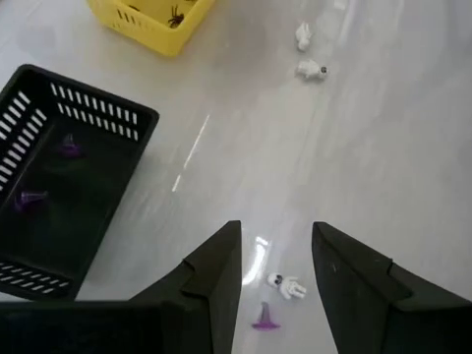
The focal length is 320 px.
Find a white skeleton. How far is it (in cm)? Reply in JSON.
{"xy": [287, 284], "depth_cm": 27.9}
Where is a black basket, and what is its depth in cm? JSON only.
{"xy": [16, 251], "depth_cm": 24.6}
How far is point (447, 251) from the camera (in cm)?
33.1
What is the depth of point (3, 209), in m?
0.253
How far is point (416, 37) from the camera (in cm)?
42.2
